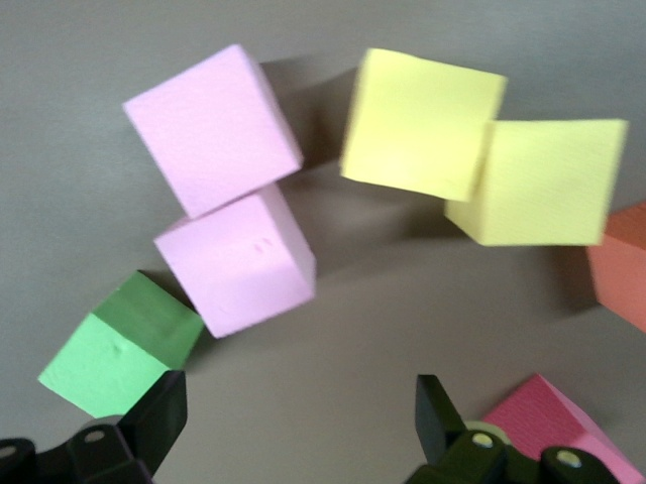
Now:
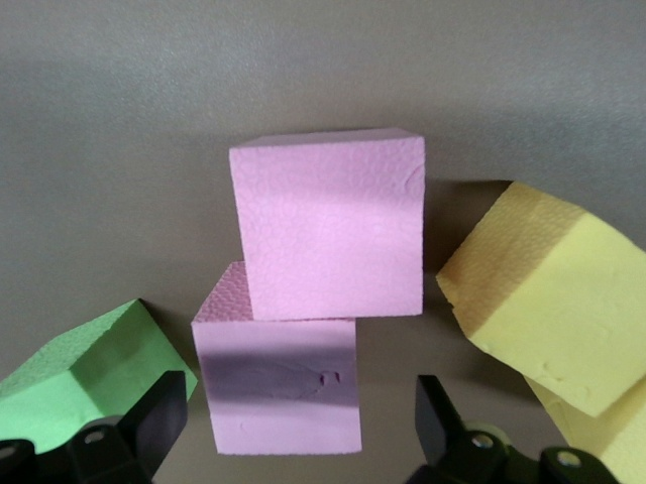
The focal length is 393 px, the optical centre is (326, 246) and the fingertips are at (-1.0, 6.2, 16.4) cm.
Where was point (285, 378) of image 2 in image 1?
[232, 258]
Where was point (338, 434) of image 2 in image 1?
[289, 288]
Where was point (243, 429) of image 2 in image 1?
[223, 310]
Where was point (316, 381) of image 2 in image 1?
[254, 251]
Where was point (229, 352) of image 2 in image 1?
[187, 252]
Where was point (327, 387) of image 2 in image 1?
[265, 253]
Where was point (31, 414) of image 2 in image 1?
[80, 357]
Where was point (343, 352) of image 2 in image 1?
[262, 220]
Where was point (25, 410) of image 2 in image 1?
[75, 355]
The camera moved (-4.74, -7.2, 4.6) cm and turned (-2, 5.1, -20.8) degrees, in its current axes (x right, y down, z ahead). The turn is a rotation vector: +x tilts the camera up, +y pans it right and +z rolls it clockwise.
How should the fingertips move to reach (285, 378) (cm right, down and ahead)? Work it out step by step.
In image 1: (232, 258)
Lens distortion: small
With the camera's turn undone = (232, 258) rotated by (2, -5.1, 20.8) degrees = (199, 203)
Disparity in y = 203 - 378 = -175 px
Pixels from centre = 203 - 246 = -43 px
Depth = (focal length × move down - pixels from centre × move ahead) / disparity = (393 × (-7.2) - (-43) × 4.6) / (-175) = (-2829.6 - (-197.8)) / (-175) = -2631.8 / (-175) = 15.0 cm
Right of the camera = (x - centre x) × depth / focal length = (285 - 326) × 15.0 / 393 = -1.6 cm
Down from the camera = (y - centre y) × depth / focal length = (378 - 246) × 15.0 / 393 = 5.0 cm
From the fingertips = (right, down, depth) - fingertips = (-1.6, 5.0, 15.0) - (-1.0, 6.2, 16.4) = (-0.6, -1.2, -1.4) cm
Between the fingers? maybe
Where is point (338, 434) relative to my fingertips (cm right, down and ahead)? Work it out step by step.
In image 1: (289, 288)
Lens distortion: small
With the camera's turn undone = (289, 288) rotated by (2, -5.1, 20.8) degrees = (244, 253)
Disparity in y = 253 - 434 = -181 px
Pixels from centre = 253 - 246 = 7 px
Depth = (focal length × move down - pixels from centre × move ahead) / disparity = (393 × (-7.2) - 7 × 4.6) / (-181) = (-2829.6 - 32.2) / (-181) = -2861.8 / (-181) = 15.8 cm
Right of the camera = (x - centre x) × depth / focal length = (338 - 326) × 15.8 / 393 = 0.5 cm
Down from the camera = (y - centre y) × depth / focal length = (434 - 246) × 15.8 / 393 = 7.6 cm
From the fingertips = (right, down, depth) - fingertips = (0.5, 7.6, 15.8) - (-1.0, 6.2, 16.4) = (1.5, 1.4, -0.6) cm
Between the fingers? maybe
